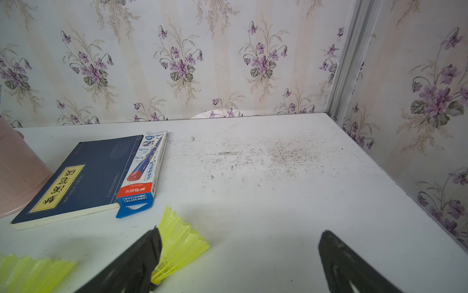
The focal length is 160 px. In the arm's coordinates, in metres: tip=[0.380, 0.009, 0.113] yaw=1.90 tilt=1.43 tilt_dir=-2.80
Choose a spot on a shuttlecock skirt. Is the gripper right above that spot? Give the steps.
Shuttlecock skirt: at (182, 243)
Going straight down, the gripper lands: below the image
Error right in the image ≈ -0.062 m
Error up in the image ≈ 0.041 m
Image right, in the arm's axes = (cos(yaw), sin(yaw)) = (cos(1.90), sin(1.90)) = (-0.323, 0.946)
Image up, in the arm's axes = (-sin(yaw), cos(yaw)) = (-0.946, -0.323)
Move = error right × image right + error up × image up = -0.062 × (-0.323, 0.946) + 0.041 × (-0.946, -0.323) = (-0.019, -0.072) m
Target = tip + move = (0.380, 0.009) + (-0.019, -0.072) = (0.361, -0.063) m
Length of the move = √((-0.019)² + (-0.072)²) = 0.074 m
Lined up (within 0.02 m)? 0.074 ≥ 0.02, so no
